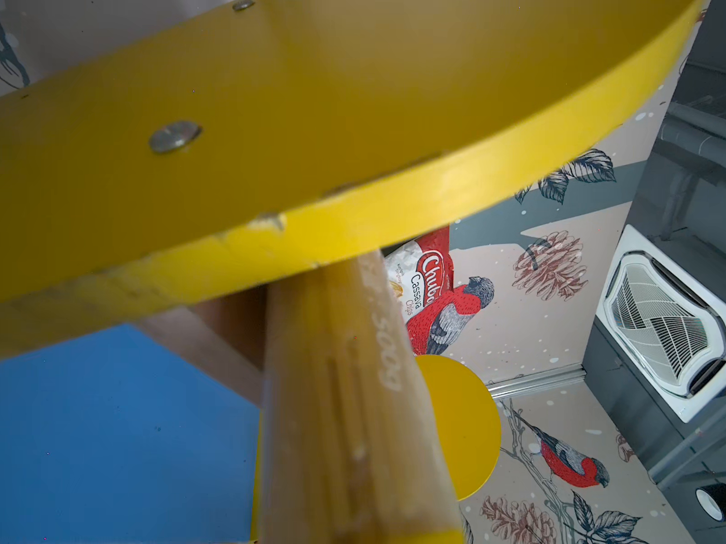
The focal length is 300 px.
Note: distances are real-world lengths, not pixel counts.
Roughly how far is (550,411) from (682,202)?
2008 millimetres

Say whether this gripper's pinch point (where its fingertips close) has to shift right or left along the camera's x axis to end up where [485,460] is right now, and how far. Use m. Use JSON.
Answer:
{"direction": "right", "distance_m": 0.173}

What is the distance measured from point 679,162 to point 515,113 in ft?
9.118

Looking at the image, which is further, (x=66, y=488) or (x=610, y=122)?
(x=66, y=488)

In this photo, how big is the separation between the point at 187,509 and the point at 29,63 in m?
0.528

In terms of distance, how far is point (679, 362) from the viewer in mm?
2013

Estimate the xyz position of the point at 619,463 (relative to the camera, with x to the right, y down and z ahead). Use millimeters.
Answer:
(665, 466, 812)

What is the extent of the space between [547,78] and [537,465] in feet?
3.504

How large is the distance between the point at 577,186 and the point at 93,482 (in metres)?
0.782

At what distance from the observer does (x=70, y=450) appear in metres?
0.257

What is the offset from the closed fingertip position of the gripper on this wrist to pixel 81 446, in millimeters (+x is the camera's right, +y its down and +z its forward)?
(-245, 94, 170)

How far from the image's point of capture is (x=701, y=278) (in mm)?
1808

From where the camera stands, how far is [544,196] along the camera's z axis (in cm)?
58.5

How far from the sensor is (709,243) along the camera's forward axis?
1920 mm

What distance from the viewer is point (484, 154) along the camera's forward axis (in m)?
0.043

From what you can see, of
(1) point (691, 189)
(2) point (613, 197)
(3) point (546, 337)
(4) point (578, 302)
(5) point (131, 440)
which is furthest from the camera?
(1) point (691, 189)

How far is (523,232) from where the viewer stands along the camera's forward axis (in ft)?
2.090

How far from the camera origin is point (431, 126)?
4.6cm

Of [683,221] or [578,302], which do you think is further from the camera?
[683,221]

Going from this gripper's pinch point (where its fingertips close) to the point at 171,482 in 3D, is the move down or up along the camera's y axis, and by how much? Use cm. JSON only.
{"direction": "down", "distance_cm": 17.4}

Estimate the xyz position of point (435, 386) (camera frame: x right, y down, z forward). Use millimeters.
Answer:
(119, 176, 507)

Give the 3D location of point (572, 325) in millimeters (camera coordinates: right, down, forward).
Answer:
(584, 139, 863)

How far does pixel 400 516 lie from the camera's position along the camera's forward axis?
0.144ft

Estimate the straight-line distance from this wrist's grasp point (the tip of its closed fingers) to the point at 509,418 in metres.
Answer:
1.039

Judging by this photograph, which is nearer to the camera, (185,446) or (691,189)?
(185,446)

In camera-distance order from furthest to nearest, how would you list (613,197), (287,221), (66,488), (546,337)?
(546,337), (613,197), (66,488), (287,221)

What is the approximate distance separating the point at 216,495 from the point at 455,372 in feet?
1.258
